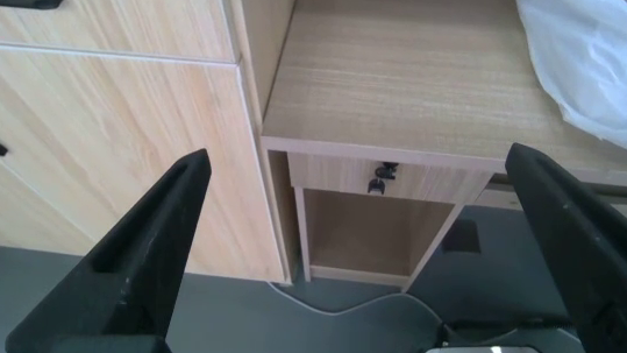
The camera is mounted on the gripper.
Which has more distance from the camera: the surface at (543, 59) or the surface at (79, 186)?
=> surface at (79, 186)
Given 0.74 m, is the surface at (325, 336) nearer the camera than that? (Y/N)
=> N
How much distance separates the camera from the surface at (54, 68) in m?
=> 0.434
Estimate the camera's range to the surface at (170, 4). Use m.
=> 0.348
I wonder if the surface at (372, 237) is further away from the camera than the surface at (465, 125). (Y/N)
=> Y
